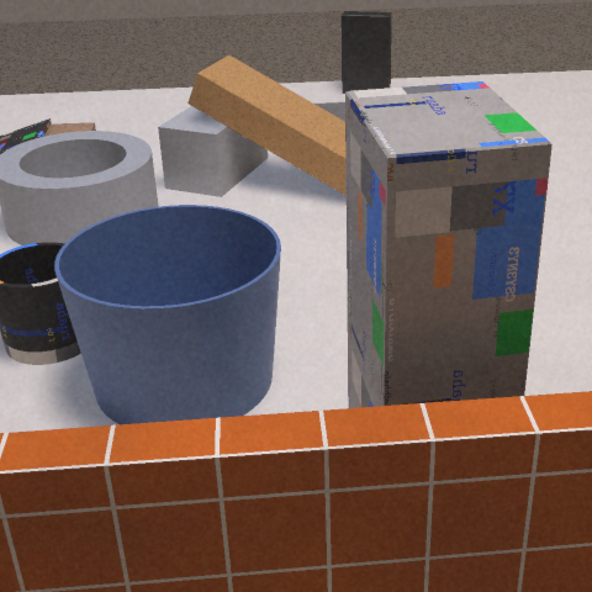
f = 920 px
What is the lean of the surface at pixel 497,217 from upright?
0°.
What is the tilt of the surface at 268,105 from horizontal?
24°.
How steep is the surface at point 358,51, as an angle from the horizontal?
90°.
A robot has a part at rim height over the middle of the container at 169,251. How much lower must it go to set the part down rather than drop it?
7.4 centimetres.
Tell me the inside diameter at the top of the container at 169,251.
10.9 centimetres.
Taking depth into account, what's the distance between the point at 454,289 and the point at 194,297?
25.0 centimetres.
